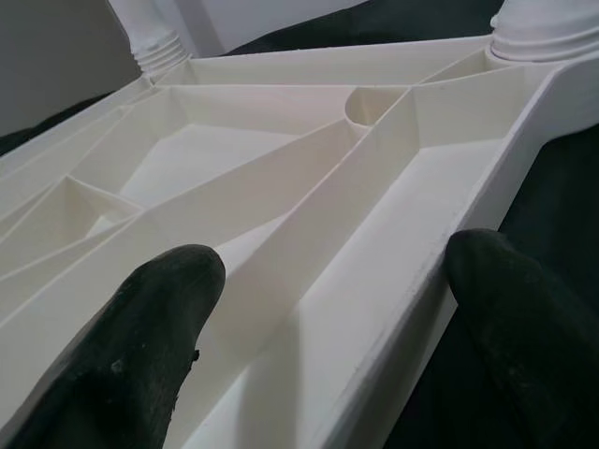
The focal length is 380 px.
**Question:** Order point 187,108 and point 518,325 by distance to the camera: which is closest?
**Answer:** point 518,325

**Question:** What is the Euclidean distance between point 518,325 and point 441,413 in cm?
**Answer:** 5 centimeters

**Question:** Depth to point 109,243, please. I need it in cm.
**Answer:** 14 centimeters

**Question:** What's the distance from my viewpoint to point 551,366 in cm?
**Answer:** 6 centimeters

